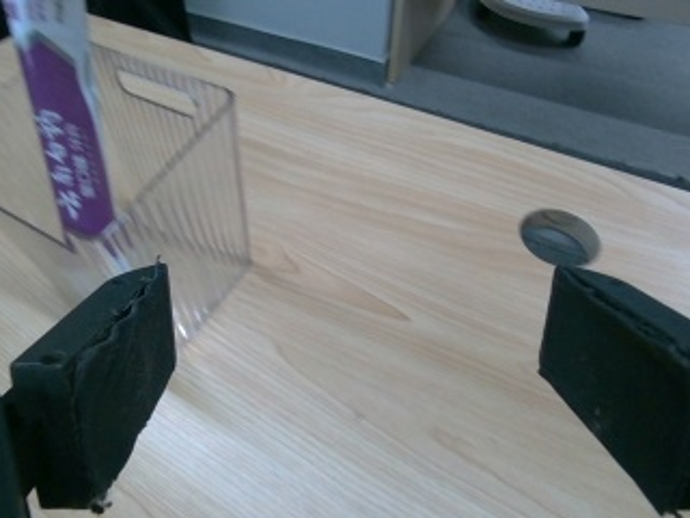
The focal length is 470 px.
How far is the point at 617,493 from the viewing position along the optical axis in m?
0.22

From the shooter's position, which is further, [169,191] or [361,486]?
[361,486]

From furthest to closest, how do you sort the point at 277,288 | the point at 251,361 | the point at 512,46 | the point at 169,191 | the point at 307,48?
the point at 512,46 → the point at 307,48 → the point at 277,288 → the point at 251,361 → the point at 169,191

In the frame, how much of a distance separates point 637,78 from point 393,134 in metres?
1.50

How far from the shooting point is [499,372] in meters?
0.25

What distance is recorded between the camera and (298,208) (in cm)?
32.1

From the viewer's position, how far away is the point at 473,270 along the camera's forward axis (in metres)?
0.29

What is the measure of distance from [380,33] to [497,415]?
4.438ft

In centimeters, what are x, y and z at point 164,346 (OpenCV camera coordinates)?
(-3.5, 1.7, 9.0)

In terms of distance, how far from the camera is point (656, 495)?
7.2 centimetres

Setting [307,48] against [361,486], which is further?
[307,48]

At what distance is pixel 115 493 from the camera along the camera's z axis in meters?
0.21

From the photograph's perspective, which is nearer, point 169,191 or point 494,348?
point 169,191

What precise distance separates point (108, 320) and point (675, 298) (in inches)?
12.32

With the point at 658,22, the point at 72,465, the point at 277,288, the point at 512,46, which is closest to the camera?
the point at 72,465

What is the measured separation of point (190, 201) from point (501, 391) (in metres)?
0.18

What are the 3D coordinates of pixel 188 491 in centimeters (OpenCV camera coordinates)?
(-7.1, 10.6, 20.9)

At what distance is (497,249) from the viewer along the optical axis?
11.91 inches

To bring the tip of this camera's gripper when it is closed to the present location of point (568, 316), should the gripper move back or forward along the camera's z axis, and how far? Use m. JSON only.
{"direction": "back", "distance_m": 0.023}

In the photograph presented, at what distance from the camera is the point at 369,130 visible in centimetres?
37.6

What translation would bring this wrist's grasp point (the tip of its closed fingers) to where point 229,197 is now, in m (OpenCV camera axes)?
(-0.060, -0.037, 0.117)

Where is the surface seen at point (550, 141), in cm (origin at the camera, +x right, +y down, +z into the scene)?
(56.2, -32.3, 131.3)

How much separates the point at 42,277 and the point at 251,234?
0.13 meters

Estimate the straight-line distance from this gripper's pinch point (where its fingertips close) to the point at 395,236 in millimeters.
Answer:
198

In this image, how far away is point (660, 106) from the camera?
55.91 inches

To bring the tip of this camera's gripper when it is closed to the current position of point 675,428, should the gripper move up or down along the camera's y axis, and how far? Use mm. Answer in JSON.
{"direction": "down", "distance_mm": 17}

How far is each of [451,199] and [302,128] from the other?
134 millimetres
